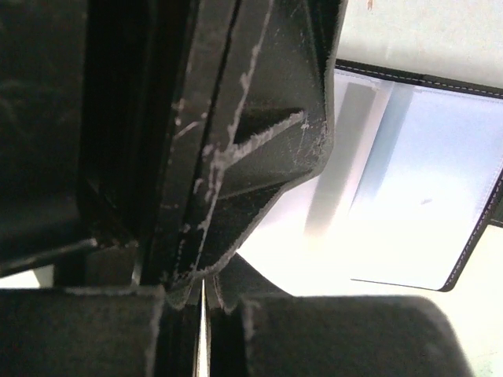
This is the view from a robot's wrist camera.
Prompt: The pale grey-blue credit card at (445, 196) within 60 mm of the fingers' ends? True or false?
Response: false

